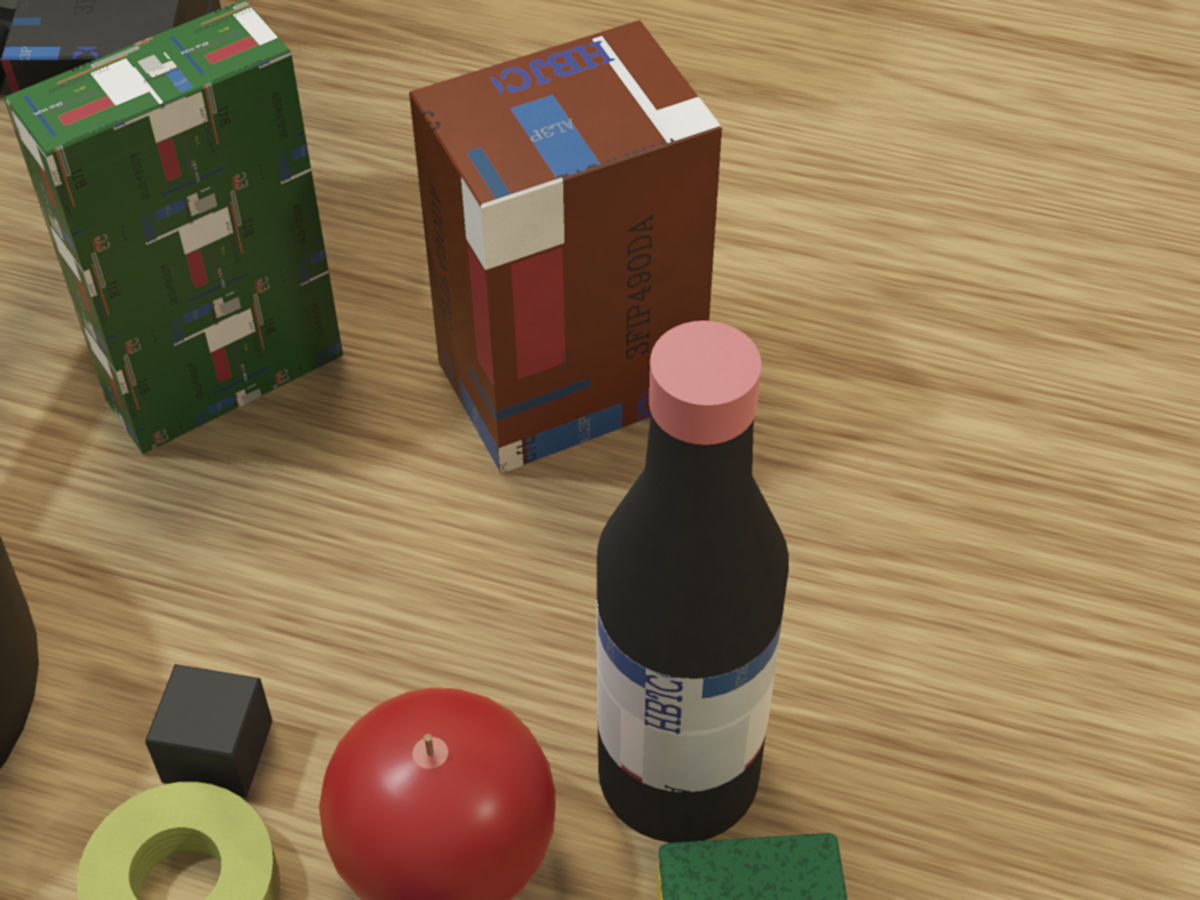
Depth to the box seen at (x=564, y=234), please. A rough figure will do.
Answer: About 67cm.
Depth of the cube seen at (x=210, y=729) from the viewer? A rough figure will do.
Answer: Maybe 65cm.
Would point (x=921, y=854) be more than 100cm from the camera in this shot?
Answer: no
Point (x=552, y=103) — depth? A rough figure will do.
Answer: Roughly 67cm from the viewpoint.
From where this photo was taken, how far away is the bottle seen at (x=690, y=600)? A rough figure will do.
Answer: Roughly 54cm.
